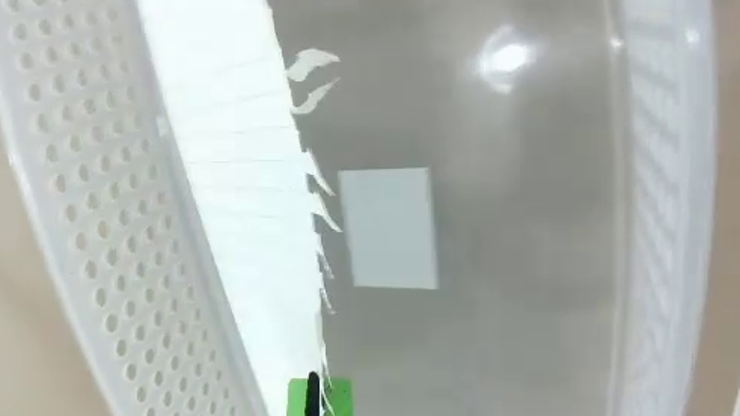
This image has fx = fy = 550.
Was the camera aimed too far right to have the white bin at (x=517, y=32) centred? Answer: No.
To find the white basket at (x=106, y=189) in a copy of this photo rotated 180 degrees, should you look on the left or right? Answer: Right.
